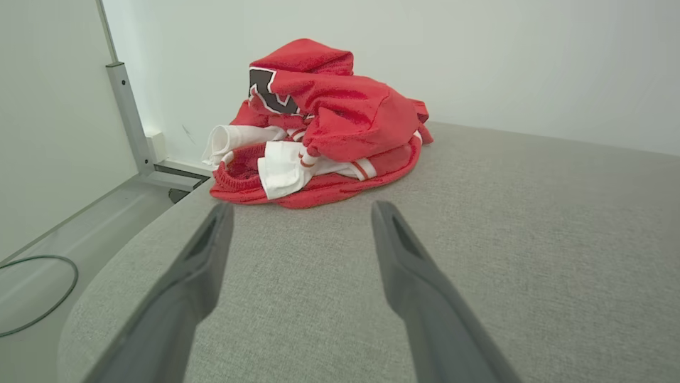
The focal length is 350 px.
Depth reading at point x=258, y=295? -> 247 mm or so.
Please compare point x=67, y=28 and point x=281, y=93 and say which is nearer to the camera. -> It's point x=281, y=93.
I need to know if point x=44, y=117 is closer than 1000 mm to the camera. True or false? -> True
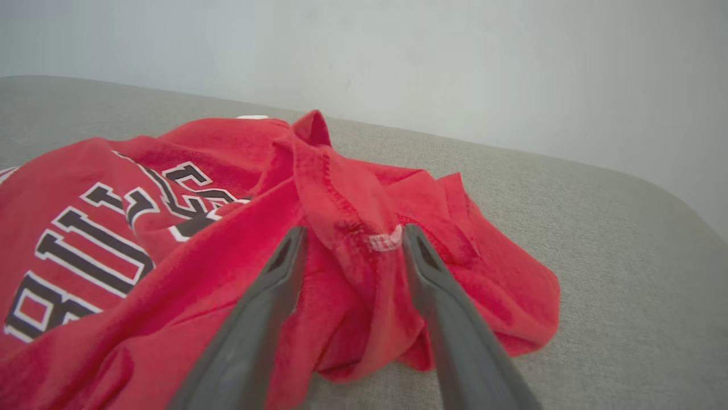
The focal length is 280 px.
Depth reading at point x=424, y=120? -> 486 mm or so.
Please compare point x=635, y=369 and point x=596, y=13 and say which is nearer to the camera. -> It's point x=635, y=369.
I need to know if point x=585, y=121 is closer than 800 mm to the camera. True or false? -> True
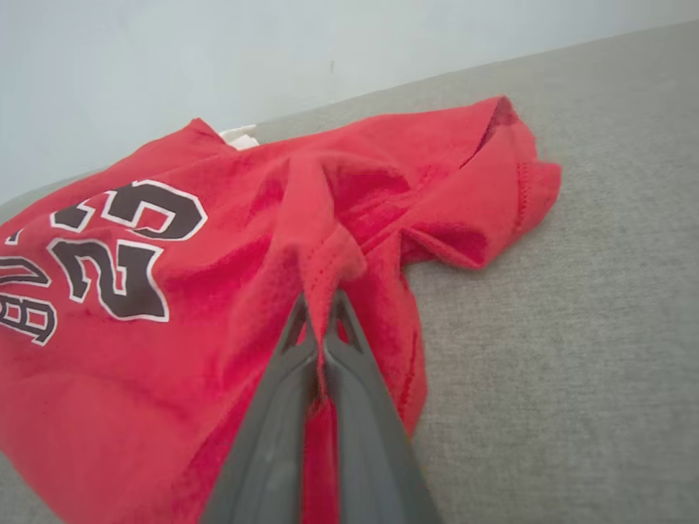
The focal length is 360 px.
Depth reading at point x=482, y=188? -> 157 mm or so.
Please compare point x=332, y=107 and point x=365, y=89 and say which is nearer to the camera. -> It's point x=332, y=107.
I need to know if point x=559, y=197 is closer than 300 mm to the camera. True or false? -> True
